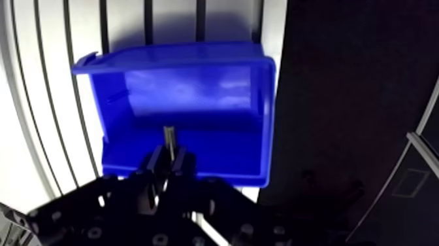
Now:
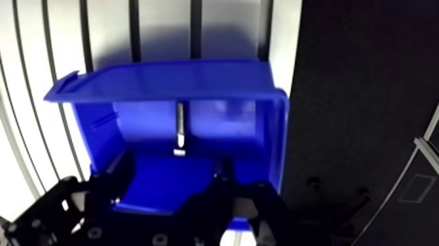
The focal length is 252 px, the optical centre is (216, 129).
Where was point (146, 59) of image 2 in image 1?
[157, 42]
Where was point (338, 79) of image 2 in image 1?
[331, 74]
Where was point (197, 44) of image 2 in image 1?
[201, 29]
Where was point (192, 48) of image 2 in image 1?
[197, 33]
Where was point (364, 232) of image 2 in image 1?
[359, 226]
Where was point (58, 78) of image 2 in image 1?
[76, 60]
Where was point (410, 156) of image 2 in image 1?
[403, 151]
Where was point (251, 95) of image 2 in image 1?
[243, 61]
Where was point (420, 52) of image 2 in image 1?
[411, 48]
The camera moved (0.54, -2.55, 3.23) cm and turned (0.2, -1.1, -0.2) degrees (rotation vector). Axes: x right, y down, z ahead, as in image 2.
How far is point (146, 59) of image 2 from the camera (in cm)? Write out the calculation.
Match in image 1: (157, 42)
Lens distortion: too large to triangulate
Depth by eye: about 19.1 cm
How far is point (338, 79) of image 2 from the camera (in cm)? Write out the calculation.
Match in image 1: (331, 74)
Lens distortion: too large to triangulate
Depth by eye: about 102.7 cm
